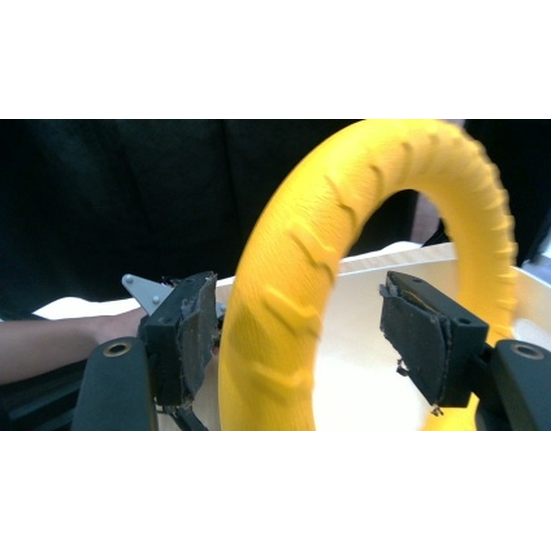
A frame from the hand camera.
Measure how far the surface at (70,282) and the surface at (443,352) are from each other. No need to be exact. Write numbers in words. one hundred fifty-eight centimetres
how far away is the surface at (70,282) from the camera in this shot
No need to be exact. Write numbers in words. one hundred thirty centimetres
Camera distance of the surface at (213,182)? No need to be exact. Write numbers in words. one hundred fourteen centimetres
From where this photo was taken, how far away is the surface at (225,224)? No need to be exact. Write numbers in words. one hundred twenty-four centimetres
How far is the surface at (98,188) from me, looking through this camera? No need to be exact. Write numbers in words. one hundred six centimetres
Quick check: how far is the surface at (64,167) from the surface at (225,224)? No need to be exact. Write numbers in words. sixty-one centimetres
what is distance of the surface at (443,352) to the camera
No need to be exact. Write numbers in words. seven centimetres
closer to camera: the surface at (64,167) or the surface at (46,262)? the surface at (64,167)
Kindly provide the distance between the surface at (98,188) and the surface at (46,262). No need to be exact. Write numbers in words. forty-seven centimetres
